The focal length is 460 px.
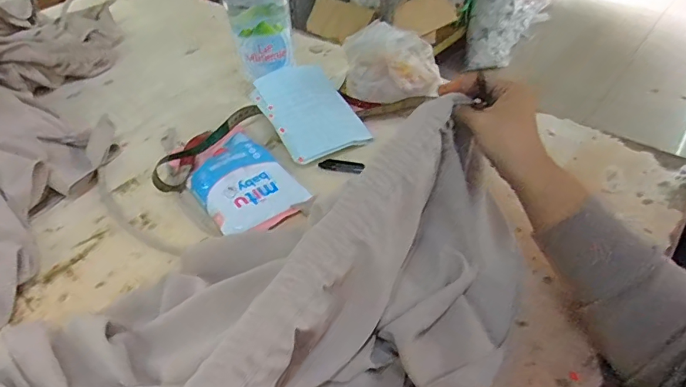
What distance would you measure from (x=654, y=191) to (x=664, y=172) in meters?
0.039

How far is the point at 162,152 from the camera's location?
62.0cm

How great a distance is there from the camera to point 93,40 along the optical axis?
0.791 metres

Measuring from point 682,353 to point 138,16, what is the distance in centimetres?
114.8

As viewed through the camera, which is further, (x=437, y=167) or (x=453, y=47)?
(x=453, y=47)

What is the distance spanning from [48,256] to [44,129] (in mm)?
184

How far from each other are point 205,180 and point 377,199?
0.877 feet

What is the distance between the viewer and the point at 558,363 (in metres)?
0.384

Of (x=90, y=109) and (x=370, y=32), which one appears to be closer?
(x=370, y=32)

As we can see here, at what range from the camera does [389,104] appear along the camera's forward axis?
642 millimetres

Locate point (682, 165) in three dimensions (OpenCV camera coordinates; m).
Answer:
(0.399, -0.033, 0.546)

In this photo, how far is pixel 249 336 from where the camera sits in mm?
291

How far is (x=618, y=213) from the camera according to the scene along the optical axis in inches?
19.57

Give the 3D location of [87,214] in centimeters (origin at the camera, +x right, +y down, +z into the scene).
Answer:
(-29.6, 2.4, 53.6)

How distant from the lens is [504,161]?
421mm

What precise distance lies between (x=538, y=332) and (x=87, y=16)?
89.5 centimetres

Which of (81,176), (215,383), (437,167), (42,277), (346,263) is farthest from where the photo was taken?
(81,176)

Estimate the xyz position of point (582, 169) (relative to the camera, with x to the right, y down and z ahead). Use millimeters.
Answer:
(288, -29, 556)

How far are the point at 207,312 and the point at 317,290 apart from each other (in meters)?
0.118

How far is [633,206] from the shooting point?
0.509 meters

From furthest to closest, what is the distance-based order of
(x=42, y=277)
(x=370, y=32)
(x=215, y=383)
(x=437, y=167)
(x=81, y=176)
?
(x=370, y=32) → (x=81, y=176) → (x=42, y=277) → (x=437, y=167) → (x=215, y=383)

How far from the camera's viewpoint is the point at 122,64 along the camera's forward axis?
31.49 inches

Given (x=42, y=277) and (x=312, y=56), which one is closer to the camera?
(x=42, y=277)
